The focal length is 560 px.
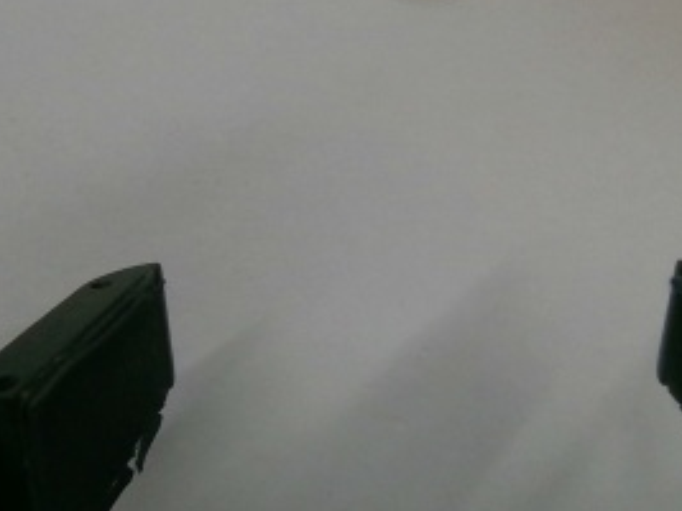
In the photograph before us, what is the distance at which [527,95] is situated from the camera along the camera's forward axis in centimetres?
17.4

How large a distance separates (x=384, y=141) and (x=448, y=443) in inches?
3.29

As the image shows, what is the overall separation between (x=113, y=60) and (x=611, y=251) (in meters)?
0.150

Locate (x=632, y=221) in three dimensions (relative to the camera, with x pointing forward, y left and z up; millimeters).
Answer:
(151, -81, 10)

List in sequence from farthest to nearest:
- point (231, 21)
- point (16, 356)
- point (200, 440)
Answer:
1. point (231, 21)
2. point (200, 440)
3. point (16, 356)

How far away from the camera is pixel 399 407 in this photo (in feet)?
0.384

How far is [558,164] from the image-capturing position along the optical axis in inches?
6.28

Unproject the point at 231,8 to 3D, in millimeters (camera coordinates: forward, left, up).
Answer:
(181, 35, 80)

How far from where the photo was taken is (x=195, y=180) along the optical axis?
0.469 feet

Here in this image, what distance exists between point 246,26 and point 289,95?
0.033 meters

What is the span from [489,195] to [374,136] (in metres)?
0.036

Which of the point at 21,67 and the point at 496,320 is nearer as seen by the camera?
the point at 496,320

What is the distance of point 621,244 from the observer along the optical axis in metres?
0.146

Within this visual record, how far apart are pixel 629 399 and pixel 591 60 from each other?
0.121 meters

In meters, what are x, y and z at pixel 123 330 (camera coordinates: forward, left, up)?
(0.077, 0.030, -0.010)

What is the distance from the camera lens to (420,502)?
0.108 metres

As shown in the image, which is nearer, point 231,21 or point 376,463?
point 376,463

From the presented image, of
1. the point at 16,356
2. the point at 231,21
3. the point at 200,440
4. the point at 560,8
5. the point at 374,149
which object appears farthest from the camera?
the point at 560,8

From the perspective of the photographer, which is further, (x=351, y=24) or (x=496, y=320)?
(x=351, y=24)

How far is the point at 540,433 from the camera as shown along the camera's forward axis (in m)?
0.117

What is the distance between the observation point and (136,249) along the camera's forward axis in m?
0.131

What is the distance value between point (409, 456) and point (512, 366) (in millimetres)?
32

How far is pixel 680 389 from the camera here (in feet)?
0.264
